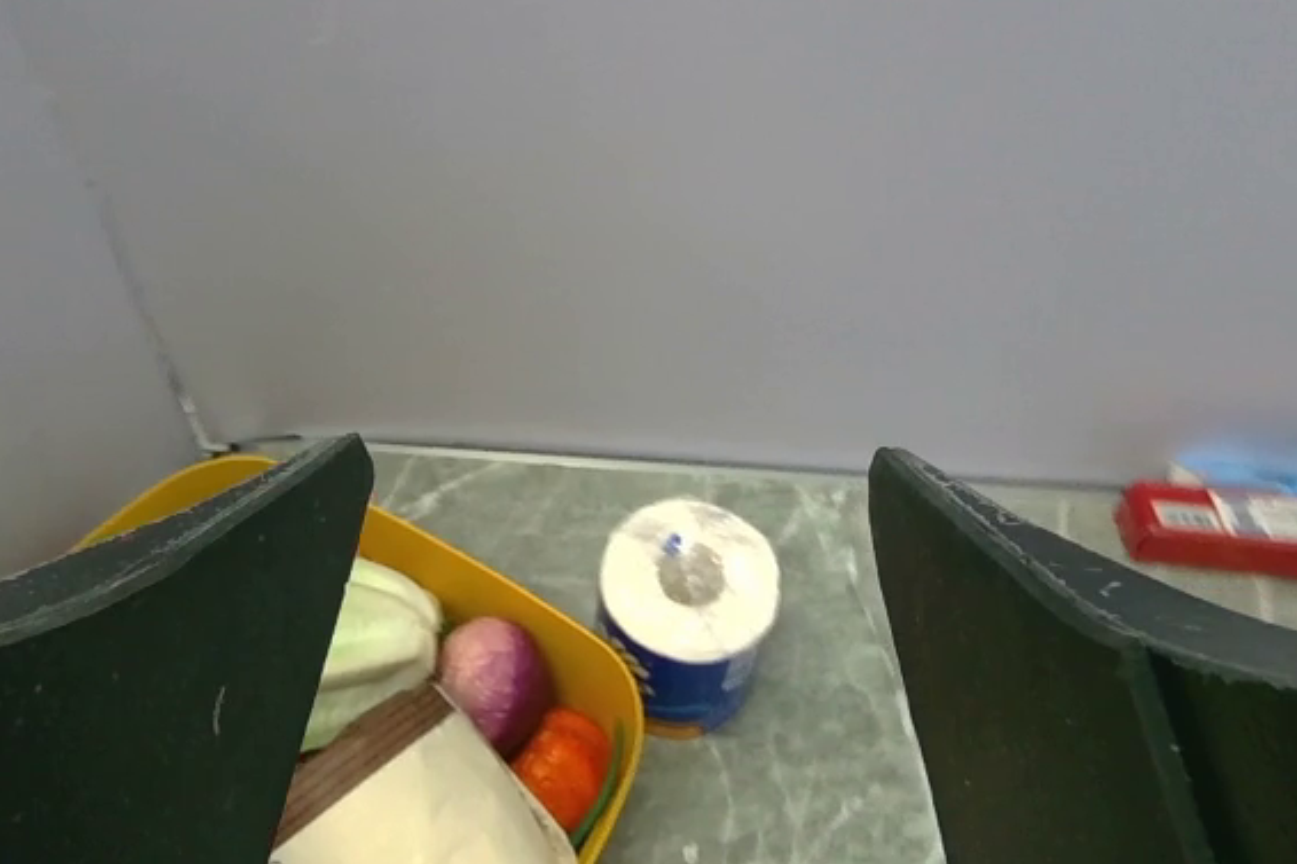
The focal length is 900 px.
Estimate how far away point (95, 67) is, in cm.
45.8
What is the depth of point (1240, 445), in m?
0.694
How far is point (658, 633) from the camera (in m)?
0.485
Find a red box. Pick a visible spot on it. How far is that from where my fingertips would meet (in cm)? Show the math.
Where the fingertips would meet: at (614, 463), depth ≈ 14.9 cm
Red box: at (1174, 523), depth ≈ 65.0 cm
Forward = object depth - fingertip depth = 65.0 - 14.9 = 50.1 cm
Right of the fingertips ≈ 38.9 cm
Down from the fingertips ≈ 10.4 cm
Distance = sqrt(forward^2 + right^2 + down^2) = sqrt(50.1^2 + 38.9^2 + 10.4^2) = 64.3 cm
